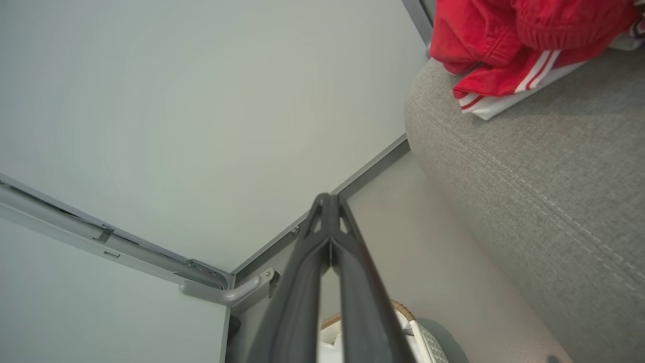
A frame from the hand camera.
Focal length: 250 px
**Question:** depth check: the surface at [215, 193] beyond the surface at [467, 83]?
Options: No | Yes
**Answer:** Yes

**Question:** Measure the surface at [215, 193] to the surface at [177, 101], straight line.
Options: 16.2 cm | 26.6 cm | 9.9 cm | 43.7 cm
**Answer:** 26.6 cm

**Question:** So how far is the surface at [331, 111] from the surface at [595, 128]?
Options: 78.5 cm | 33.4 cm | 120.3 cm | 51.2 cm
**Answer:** 51.2 cm

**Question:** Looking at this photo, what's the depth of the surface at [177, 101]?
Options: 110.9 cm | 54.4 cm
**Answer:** 54.4 cm

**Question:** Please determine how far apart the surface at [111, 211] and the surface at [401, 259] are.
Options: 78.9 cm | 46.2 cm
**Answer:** 78.9 cm

